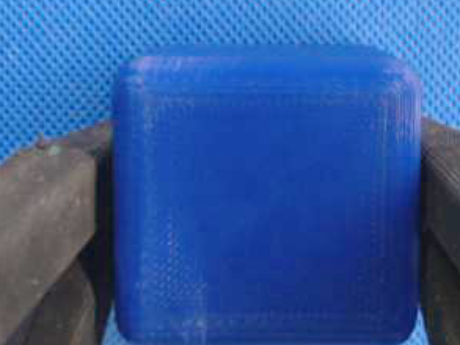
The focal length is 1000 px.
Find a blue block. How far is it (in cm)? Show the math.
Location: (267, 160)
Edges: (115, 196), (418, 196)
Apparent size = 418 - 115 = 303 px
Physical size: about 4.0 cm
Distance = focal length * physical size / apparent size = 1000 * 4.0 / 303 = 13.2 cm
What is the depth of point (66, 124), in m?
0.173
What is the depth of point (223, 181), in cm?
13.2
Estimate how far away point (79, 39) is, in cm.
17.2
